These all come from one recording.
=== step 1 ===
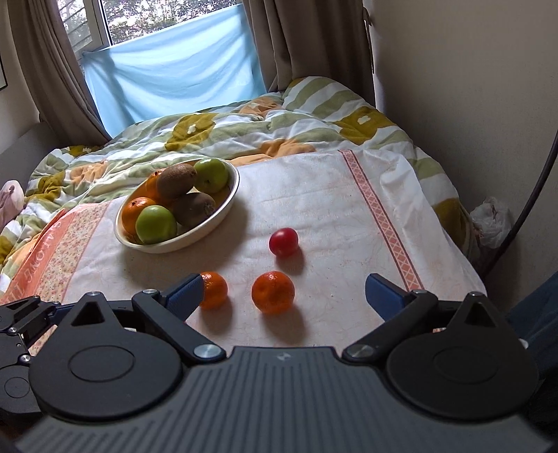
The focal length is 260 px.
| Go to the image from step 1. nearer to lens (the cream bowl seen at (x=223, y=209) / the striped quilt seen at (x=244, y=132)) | the cream bowl |
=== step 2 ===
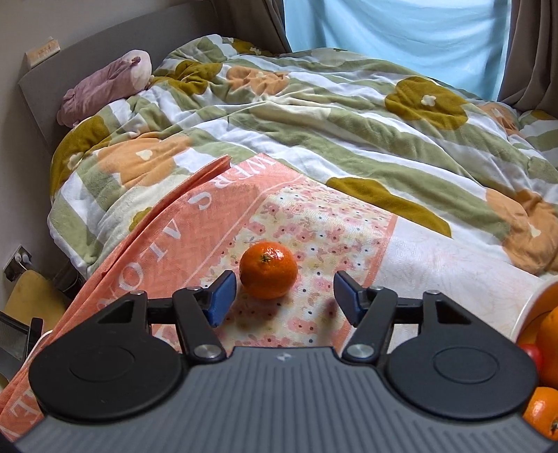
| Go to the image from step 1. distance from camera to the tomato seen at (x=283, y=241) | 26.9 centimeters |
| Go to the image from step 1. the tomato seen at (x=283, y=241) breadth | 3.3 centimeters |
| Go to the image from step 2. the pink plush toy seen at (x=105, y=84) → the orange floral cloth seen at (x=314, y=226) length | 93.8 centimeters |
